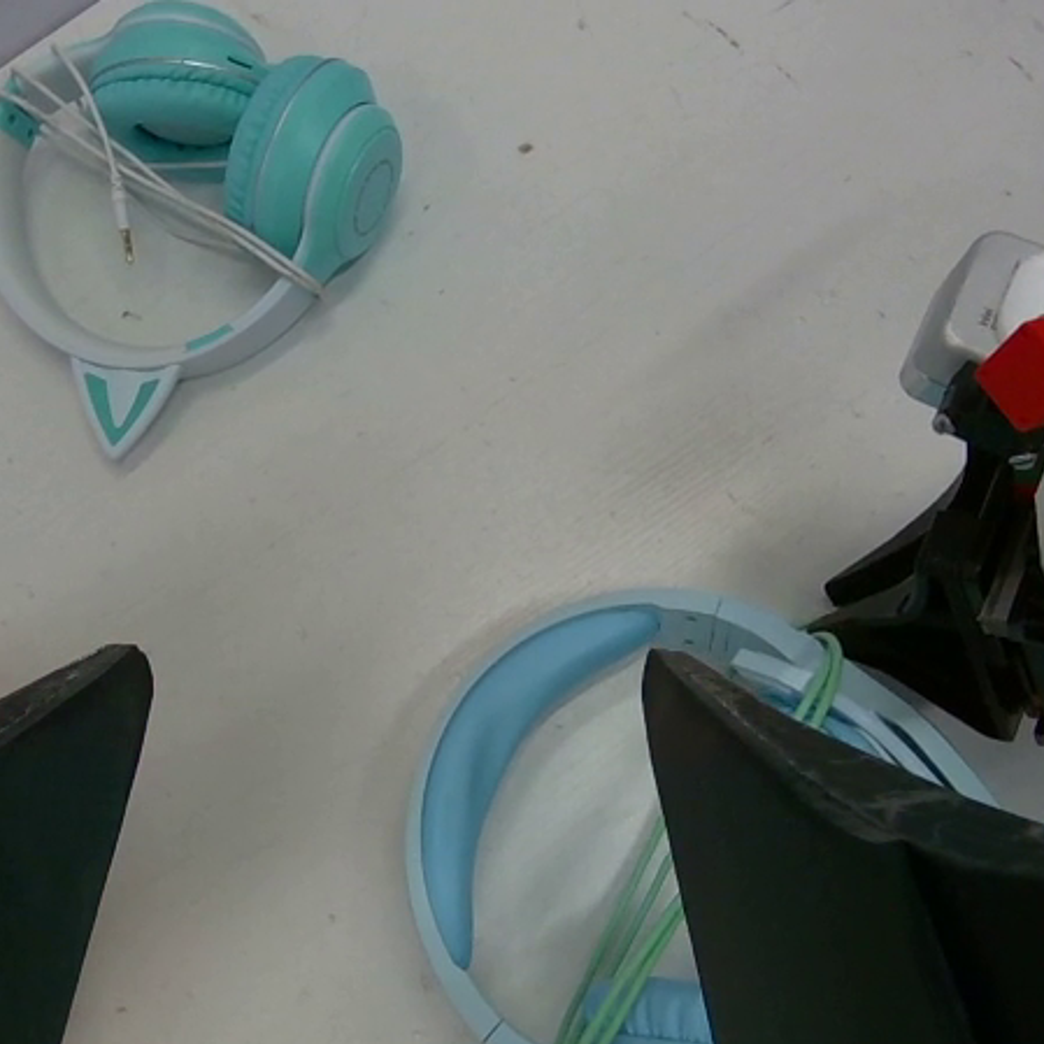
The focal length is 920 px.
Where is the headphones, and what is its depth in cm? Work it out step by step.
Pixel: (187, 103)
Edges: (15, 310), (328, 58)
Size in pixels = √((328 − 15)² + (310 − 58)²) = 402 px
Real size ≈ 17.9 cm
Distance = focal length × real size ÷ size in pixels = 920 × 17.9 ÷ 402 = 41.0 cm
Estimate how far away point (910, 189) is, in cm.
41.1
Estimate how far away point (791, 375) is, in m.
0.399
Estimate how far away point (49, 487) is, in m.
0.426
